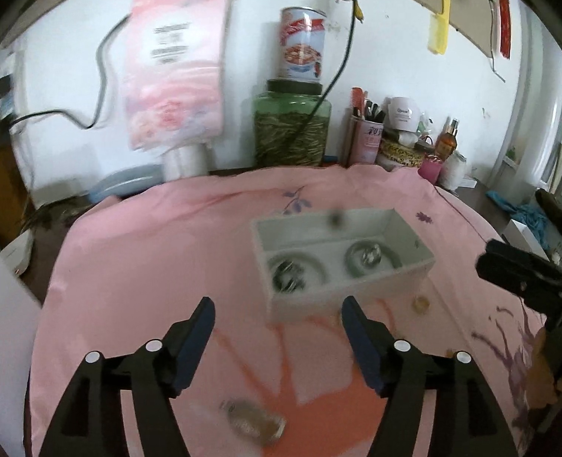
Report the depth value at the spot at <259, 379>. 6.0 inches
Is the spot at <319, 293> at a shallower depth than the spot at <360, 54>? yes
Compute the depth of the spot at <94, 309> in camera coordinates. 6.6 inches
checking depth order, the spot at <104, 196> or the spot at <191, 96> nearer the camera? the spot at <191, 96>
Depth of the spot at <216, 65> from the viewer? 8.7 inches
Determine the distance from the spot at <104, 196> to the spot at <259, 379>. 14.6 inches
